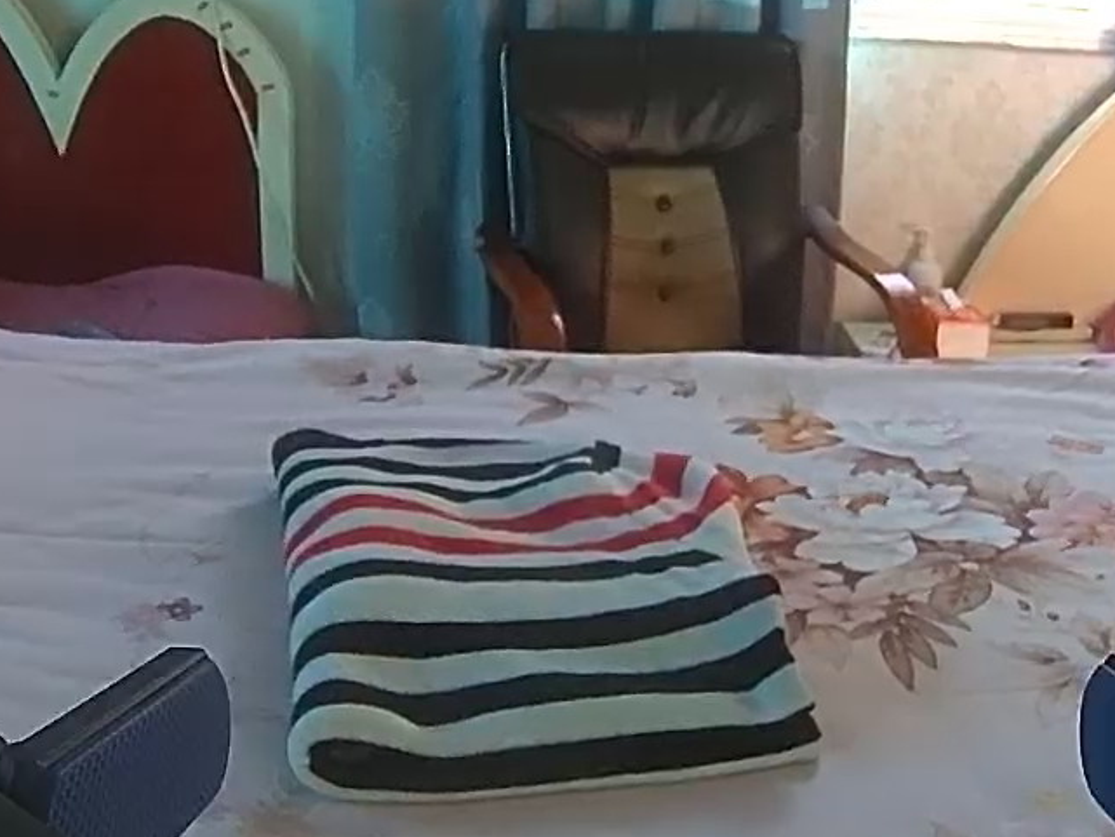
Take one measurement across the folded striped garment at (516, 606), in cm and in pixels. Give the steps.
True span ≈ 21.0 cm
Edges: (290, 619), (777, 592)
Span in pixels = √((777 - 290)² + (619 - 592)²) = 488 px
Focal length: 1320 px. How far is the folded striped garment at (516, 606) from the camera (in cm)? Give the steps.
Depth = focal length × true span / span in pixels = 1320 × 21.0 / 488 = 56.8 cm
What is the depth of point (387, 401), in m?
0.88
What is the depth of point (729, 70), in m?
1.89
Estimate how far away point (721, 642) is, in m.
0.54
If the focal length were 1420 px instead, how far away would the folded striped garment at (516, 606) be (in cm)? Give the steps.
Depth = focal length × true span / span in pixels = 1420 × 21.0 / 488 = 61.1 cm
